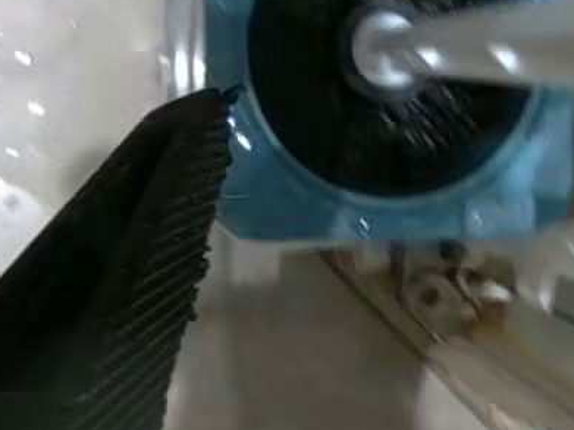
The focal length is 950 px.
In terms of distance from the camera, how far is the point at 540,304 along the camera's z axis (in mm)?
312

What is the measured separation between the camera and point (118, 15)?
40.1cm

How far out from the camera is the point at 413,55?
240 mm

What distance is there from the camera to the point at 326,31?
24.3 cm

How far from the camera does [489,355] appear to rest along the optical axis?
0.364 metres

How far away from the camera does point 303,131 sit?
243mm

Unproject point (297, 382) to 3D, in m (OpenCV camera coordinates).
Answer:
(0.006, 0.076, 0.441)

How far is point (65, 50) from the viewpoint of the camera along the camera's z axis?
0.399 m

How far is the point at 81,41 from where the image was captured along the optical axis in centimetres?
40.0

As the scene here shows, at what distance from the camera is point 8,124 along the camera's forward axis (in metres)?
0.400
